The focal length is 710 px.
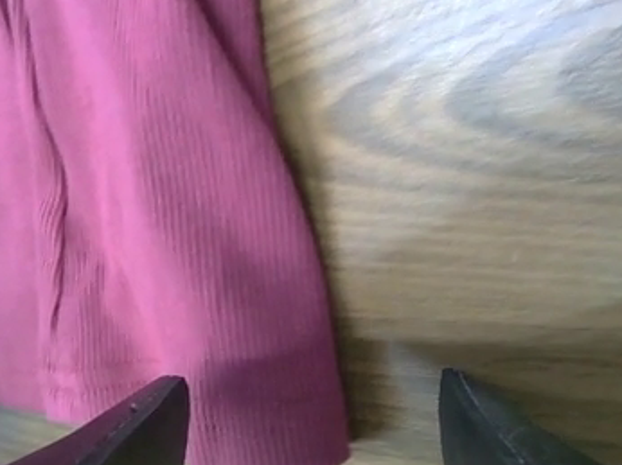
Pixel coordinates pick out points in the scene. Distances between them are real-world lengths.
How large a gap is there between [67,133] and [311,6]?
3.07 inches

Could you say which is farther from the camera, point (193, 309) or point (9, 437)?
point (9, 437)

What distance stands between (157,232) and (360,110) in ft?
0.168

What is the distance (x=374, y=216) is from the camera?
149 millimetres

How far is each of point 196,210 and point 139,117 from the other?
0.077 ft

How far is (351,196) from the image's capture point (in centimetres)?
15.1

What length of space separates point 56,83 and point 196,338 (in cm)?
7.7

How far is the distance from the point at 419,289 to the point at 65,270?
0.105 metres

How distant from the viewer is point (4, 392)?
0.250 metres

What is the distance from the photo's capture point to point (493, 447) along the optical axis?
0.097 m

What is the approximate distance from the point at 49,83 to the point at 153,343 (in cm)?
7.1

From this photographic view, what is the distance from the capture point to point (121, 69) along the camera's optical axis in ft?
0.524

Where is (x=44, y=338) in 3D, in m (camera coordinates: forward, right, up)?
(0.209, -0.078, -0.031)

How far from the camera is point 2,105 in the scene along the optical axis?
0.208 meters

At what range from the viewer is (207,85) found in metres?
0.152

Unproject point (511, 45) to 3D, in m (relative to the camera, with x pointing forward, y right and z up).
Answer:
(0.121, 0.034, 0.031)

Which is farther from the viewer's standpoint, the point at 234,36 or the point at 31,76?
the point at 31,76

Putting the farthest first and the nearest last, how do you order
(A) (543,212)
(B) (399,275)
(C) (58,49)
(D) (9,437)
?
1. (D) (9,437)
2. (C) (58,49)
3. (B) (399,275)
4. (A) (543,212)

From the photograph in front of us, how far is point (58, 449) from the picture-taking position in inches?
3.93

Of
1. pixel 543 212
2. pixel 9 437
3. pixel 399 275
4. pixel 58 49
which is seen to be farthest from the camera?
pixel 9 437

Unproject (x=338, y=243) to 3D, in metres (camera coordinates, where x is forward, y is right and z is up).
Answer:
(0.157, 0.006, -0.003)

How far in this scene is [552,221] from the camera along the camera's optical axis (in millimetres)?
124

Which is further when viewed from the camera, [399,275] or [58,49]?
[58,49]
